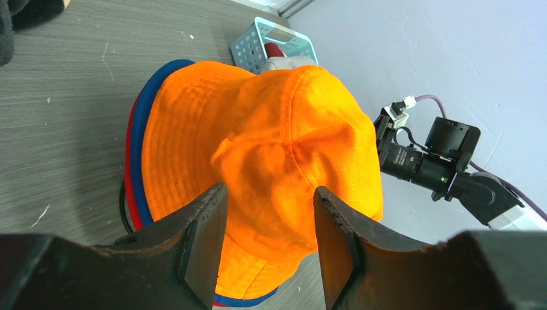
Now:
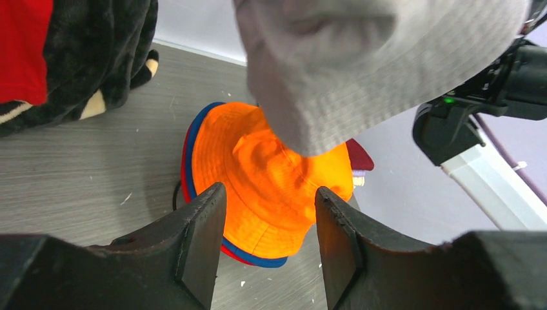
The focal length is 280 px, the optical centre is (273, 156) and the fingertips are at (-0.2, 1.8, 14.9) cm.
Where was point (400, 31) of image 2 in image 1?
out of view
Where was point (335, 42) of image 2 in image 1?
out of view
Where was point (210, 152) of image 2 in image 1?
[171, 154]
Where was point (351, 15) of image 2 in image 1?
out of view
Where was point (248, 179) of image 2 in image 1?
[238, 208]
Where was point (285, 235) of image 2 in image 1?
[285, 267]
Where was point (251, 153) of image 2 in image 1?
[242, 165]
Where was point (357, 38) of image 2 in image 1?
out of view
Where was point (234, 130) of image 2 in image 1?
[210, 120]
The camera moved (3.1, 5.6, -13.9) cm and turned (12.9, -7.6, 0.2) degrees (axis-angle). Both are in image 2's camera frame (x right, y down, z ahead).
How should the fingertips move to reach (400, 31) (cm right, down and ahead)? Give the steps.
In image 1: out of view, so can't triangulate
Depth by eye ~ 13.8 cm
Right of the camera = (x - centre x) * depth / focal length = (400 - 273) * 13.8 / 280 = 6.3 cm
Down from the camera = (y - centre y) * depth / focal length = (31 - 156) * 13.8 / 280 = -6.2 cm
Offset = (right, down, depth) - fingertips = (6.3, -6.2, 13.8) - (-0.2, 1.8, 14.9) = (6.5, -8.0, -1.1) cm
Between the fingers? no
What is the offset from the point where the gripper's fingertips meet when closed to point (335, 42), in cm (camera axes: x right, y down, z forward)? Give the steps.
In image 1: out of view, so can't triangulate
Depth by eye ~ 14.8 cm
Right of the camera = (x - centre x) * depth / focal length = (335 - 273) * 14.8 / 280 = 3.3 cm
Down from the camera = (y - centre y) * depth / focal length = (42 - 156) * 14.8 / 280 = -6.0 cm
Offset = (right, down, depth) - fingertips = (3.3, -6.0, 14.8) - (-0.2, 1.8, 14.9) = (3.5, -7.8, -0.1) cm
Between the fingers? no
